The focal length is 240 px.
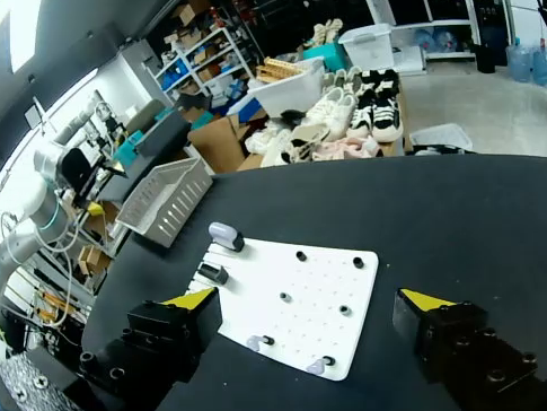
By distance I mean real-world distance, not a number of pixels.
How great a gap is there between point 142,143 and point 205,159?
0.590 metres

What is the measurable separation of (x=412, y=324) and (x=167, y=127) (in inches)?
64.49

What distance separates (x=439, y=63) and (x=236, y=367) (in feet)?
10.736

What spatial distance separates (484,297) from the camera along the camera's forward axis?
16.2cm

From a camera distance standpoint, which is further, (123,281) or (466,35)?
(466,35)

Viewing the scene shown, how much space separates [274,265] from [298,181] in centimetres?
18.2

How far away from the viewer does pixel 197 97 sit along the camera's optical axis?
3887mm

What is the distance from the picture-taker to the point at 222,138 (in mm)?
1672

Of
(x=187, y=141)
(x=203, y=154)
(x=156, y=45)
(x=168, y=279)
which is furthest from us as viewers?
(x=156, y=45)

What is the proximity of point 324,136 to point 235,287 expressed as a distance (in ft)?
2.239

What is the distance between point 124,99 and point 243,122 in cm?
354.7

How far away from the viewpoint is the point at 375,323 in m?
0.218

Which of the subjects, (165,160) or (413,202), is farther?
(165,160)

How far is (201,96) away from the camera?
3.918 m

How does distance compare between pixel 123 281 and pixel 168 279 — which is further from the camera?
pixel 123 281

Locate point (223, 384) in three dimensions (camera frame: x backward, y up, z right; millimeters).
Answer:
(-250, -238, -77)

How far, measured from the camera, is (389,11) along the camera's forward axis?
1773mm

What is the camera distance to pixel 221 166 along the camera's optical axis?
5.906 ft

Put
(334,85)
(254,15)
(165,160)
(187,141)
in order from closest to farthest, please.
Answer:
(334,85), (165,160), (187,141), (254,15)

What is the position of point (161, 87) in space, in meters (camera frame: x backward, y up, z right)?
(-4.322, 2.508, -2.515)

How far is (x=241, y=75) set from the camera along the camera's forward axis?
342.0 centimetres

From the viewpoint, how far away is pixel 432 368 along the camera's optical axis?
0.056m

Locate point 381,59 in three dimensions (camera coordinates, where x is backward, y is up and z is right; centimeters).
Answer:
(-105.1, 83.1, 57.7)
